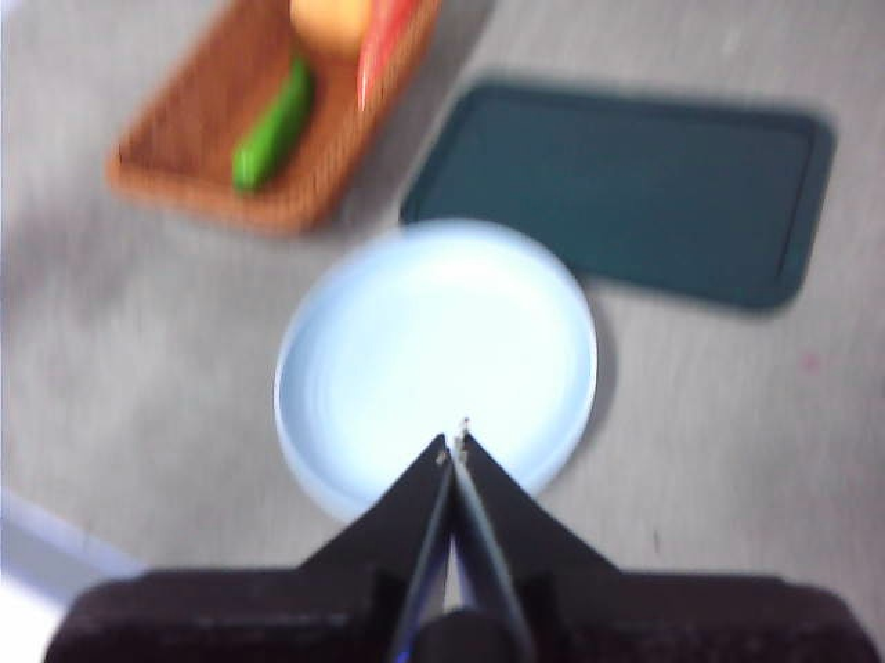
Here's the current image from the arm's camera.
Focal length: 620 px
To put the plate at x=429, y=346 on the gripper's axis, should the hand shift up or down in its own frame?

Down

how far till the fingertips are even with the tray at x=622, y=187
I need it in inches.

13.0 in

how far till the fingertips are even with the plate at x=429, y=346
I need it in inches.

10.8 in

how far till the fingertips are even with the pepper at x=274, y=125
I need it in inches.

15.9 in

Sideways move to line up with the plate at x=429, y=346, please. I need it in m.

Left by 0.016 m

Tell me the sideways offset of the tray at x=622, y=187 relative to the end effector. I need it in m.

Right by 0.116 m

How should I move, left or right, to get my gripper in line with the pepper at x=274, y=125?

Left

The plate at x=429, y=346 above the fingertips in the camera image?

Yes

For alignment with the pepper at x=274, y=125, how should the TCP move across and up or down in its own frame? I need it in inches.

Left by 5.4 in, up by 1.8 in

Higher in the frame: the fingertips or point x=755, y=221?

Point x=755, y=221

